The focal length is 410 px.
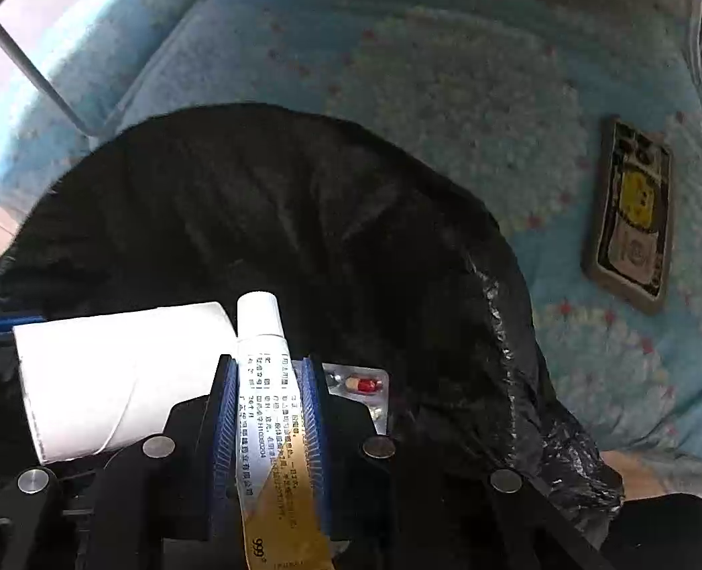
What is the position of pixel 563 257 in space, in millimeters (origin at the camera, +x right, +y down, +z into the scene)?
(152, -18, 265)

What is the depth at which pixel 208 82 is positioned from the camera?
365mm

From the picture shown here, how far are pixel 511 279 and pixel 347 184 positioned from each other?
62mm

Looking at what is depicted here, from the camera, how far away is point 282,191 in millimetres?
156

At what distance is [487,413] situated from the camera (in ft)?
0.34

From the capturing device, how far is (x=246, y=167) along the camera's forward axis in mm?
153

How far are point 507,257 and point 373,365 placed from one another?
0.443 ft

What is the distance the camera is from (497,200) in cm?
28.2

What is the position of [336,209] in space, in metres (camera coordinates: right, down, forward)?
(-0.005, -0.027, 0.149)

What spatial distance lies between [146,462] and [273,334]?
6.2cm

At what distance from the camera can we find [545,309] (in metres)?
0.26

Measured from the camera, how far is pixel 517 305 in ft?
0.35

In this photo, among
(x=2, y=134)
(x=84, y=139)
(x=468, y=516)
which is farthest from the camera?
(x=2, y=134)

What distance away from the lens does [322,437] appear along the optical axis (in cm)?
8.7

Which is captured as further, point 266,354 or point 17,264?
point 17,264

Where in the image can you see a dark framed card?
(633, 217)

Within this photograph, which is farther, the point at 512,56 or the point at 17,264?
the point at 512,56

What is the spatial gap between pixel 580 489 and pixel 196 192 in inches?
7.95
